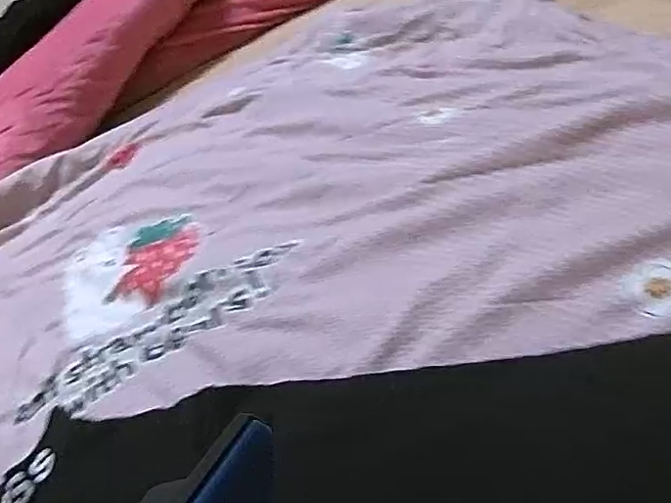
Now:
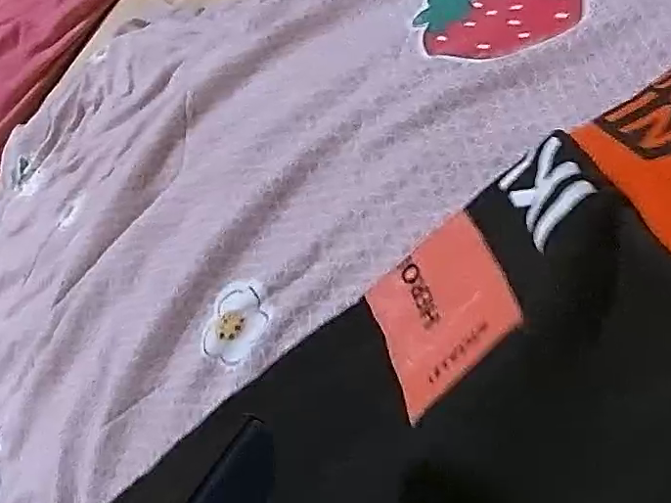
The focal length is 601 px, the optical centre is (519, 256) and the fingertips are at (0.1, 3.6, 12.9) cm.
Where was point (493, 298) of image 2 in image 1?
out of view
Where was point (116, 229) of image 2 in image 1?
[524, 161]
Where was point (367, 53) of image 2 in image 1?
out of view
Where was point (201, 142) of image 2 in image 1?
[631, 142]
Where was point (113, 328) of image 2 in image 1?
[517, 235]
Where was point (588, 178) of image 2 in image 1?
out of view
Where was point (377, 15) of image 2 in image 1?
out of view
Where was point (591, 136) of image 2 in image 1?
out of view
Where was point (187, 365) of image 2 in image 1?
[602, 296]
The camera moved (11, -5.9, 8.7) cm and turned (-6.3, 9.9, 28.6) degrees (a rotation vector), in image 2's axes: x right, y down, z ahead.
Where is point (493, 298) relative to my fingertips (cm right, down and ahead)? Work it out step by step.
Same point in image 1: out of view, so can't triangulate
Depth by eye ≈ 14.5 cm
Right of the camera = (x - centre x) * depth / focal length = (493 - 519) * 14.5 / 601 = -0.6 cm
Down from the camera = (y - centre y) * depth / focal length = (298 - 256) * 14.5 / 601 = 1.0 cm
Offset = (right, down, depth) - fingertips = (-0.6, 1.0, 14.5) - (0.1, 3.6, 12.9) = (-0.7, -2.6, 1.6) cm
Between the fingers? no
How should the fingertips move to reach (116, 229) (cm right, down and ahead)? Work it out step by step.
Same point in image 1: (524, 161)
Lens distortion: too large to triangulate
Depth by eye ≈ 25.1 cm
Right of the camera ≈ -20.1 cm
Down from the camera ≈ -1.3 cm
Offset = (right, down, depth) - fingertips = (-20.1, -1.3, 25.1) - (0.1, 3.6, 12.9) = (-20.2, -4.9, 12.2) cm
Between the fingers? no
